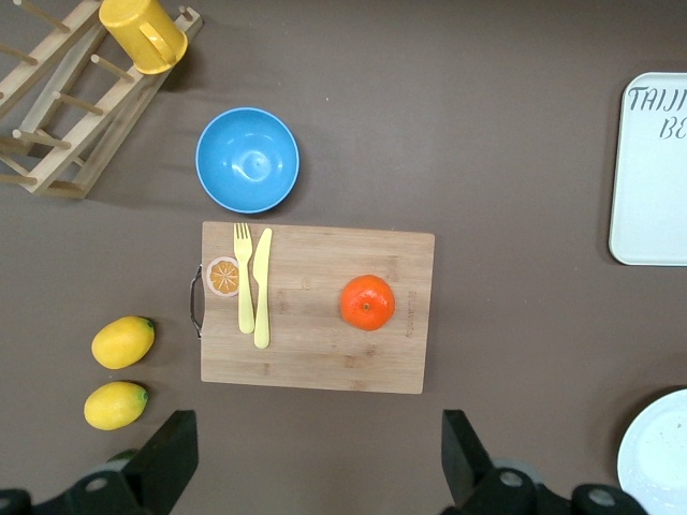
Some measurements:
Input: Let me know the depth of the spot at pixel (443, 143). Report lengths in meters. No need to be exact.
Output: Depth: 0.59 meters.
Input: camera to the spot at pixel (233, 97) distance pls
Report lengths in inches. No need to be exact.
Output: Its depth is about 23 inches.
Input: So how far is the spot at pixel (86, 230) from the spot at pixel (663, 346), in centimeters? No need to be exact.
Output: My estimate is 88 centimeters.
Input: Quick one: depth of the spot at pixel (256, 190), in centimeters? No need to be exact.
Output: Somewhere near 58 centimeters.
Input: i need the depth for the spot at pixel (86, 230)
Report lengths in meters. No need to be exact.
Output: 0.61 meters or so.
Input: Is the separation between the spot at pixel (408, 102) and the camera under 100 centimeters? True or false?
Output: true
